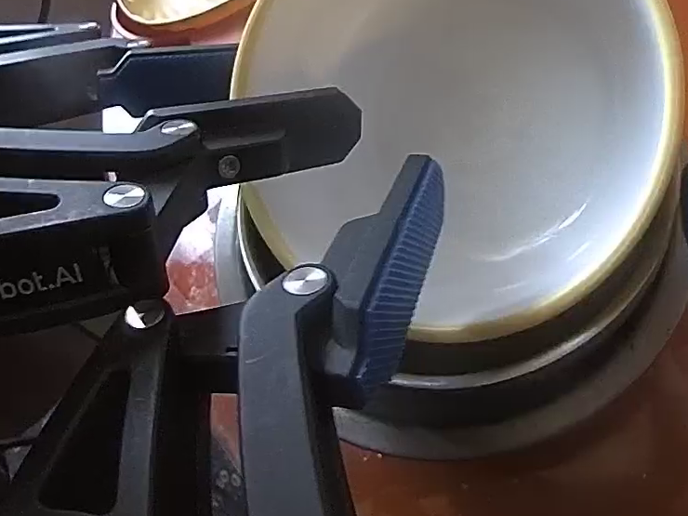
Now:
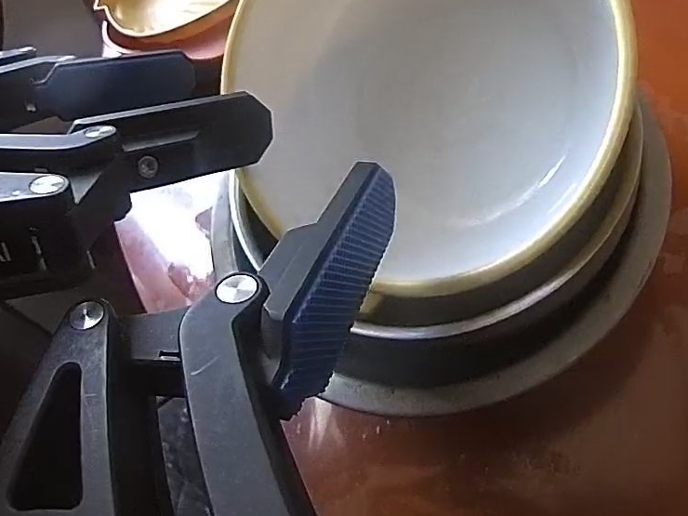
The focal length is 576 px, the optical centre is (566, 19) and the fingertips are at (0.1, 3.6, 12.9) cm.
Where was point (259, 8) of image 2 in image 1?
[280, 6]
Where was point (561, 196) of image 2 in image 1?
[596, 236]
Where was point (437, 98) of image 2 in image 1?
[461, 124]
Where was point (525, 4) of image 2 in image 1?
[563, 25]
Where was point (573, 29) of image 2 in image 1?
[612, 56]
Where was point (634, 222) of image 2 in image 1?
[666, 264]
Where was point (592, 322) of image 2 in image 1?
[616, 369]
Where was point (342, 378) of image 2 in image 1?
[353, 415]
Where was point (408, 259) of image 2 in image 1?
[436, 296]
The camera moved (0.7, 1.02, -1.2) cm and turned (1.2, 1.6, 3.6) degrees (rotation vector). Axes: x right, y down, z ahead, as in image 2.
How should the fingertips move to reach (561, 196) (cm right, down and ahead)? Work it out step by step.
In image 1: (596, 236)
Lens distortion: too large to triangulate
Estimated depth ~ 14.0 cm
Right of the camera ~ -0.1 cm
Down from the camera ~ 4.5 cm
Offset = (right, down, depth) - fingertips = (-0.1, 4.5, 14.0) - (0.1, 3.6, 12.9) = (-0.2, 0.9, 1.1) cm
Between the fingers? maybe
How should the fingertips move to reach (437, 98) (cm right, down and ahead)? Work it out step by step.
In image 1: (461, 124)
Lens distortion: small
Corrected for the turn = (461, 124) rotated by (-1.2, -1.6, -3.6) degrees = (451, 144)
Shift in y = 144 - 98 = 46 px
Pixels from centre = 144 - 19 = 125 px
Depth = (focal length * move down - pixels from centre * move ahead) / shift = (576 * 1.02 - 125 * (-1.2)) / 46 = (587.52 - (-150)) / 46 = 737.52 / 46 = 16.0 cm
Right of the camera = (x - centre x) * depth / focal length = (437 - 566) * 16.0 / 576 = -3.6 cm
Down from the camera = (y - centre y) * depth / focal length = (98 - 19) * 16.0 / 576 = 2.2 cm
Offset = (right, down, depth) - fingertips = (-3.6, 2.2, 16.0) - (0.1, 3.6, 12.9) = (-3.7, -1.4, 3.1) cm
Between the fingers? no
